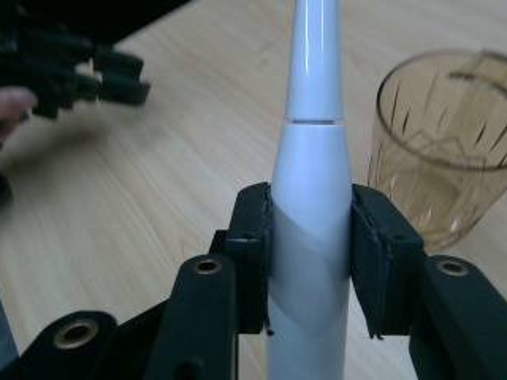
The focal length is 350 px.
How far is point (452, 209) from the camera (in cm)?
17.8
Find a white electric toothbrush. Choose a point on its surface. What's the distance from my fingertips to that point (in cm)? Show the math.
Where the fingertips would meet: at (305, 216), depth ≈ 11.2 cm
White electric toothbrush: at (312, 174), depth ≈ 8.9 cm
Forward = object depth − fingertip depth = 8.9 − 11.2 = -2.3 cm
Right of the fingertips ≈ 0.0 cm
Down from the fingertips ≈ -1.2 cm
Distance = √(forward² + right² + down²) = √((-2.3)² + 0.0² + (-1.2)²) = 2.6 cm
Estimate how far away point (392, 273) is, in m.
0.074
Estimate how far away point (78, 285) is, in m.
0.249
